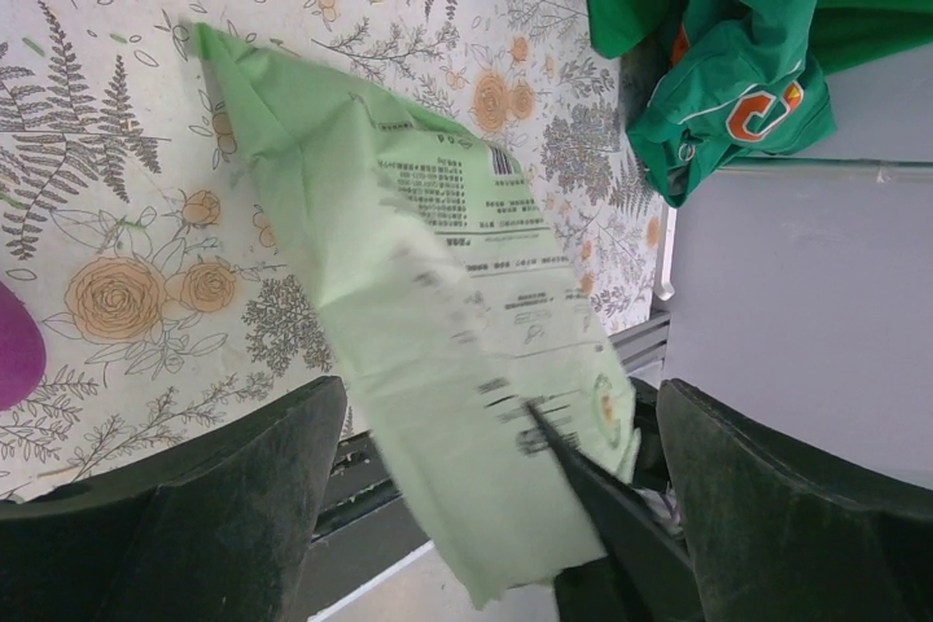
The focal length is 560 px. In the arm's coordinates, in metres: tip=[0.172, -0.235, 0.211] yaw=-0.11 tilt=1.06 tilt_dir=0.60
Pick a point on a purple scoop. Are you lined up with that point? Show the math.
Purple scoop: pixel (0, 346)
Going straight down, the gripper lands at: (163, 287)
Error right in the image ≈ -0.065 m
Error up in the image ≈ -0.009 m
Image right, in the arm's axes = (cos(yaw), sin(yaw)) = (cos(-0.11), sin(-0.11)) = (0.994, -0.110)
Image up, in the arm's axes = (-sin(yaw), cos(yaw)) = (0.110, 0.994)
Move = error right × image right + error up × image up = -0.065 × (0.994, -0.110) + (-0.009) × (0.110, 0.994) = (-0.066, -0.002) m
Goal = tip + move = (0.172, -0.235) + (-0.066, -0.002) = (0.106, -0.237) m
Distance to move = √((-0.066)² + (-0.002)²) = 0.066 m
Lined up (within 0.02 m)? 0.066 ≥ 0.02, so no
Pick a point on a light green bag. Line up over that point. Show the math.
Light green bag: pixel (359, 161)
Going straight down, the gripper lands at: (163, 287)
Error right in the image ≈ 0.066 m
Error up in the image ≈ 0.060 m
Image right, in the arm's axes = (cos(yaw), sin(yaw)) = (cos(-0.11), sin(-0.11)) = (0.994, -0.110)
Image up, in the arm's axes = (-sin(yaw), cos(yaw)) = (0.110, 0.994)
Move = error right × image right + error up × image up = 0.066 × (0.994, -0.110) + 0.060 × (0.110, 0.994) = (0.072, 0.052) m
Goal = tip + move = (0.172, -0.235) + (0.072, 0.052) = (0.244, -0.183) m
Distance to move = √(0.072² + 0.052²) = 0.089 m
Lined up before moving (within 0.02 m)? 0.089 ≥ 0.02, so no
